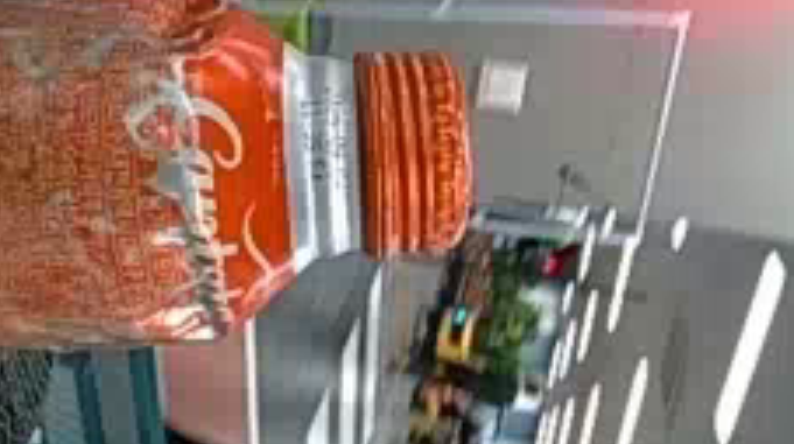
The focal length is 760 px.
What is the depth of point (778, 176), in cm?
200.7
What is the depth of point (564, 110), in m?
2.09
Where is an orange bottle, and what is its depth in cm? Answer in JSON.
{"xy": [57, 169], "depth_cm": 11.7}
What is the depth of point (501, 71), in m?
2.11
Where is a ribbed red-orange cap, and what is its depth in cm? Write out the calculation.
Position in the image: (407, 82)
Edge pixels: (409, 54), (421, 253)
Span in pixels = sqrt((421 - 409)^2 + (253 - 54)^2) = 199 px
True span: about 3.6 cm
Distance = focal length * true span / span in pixels = 760 * 3.6 / 199 = 13.7 cm
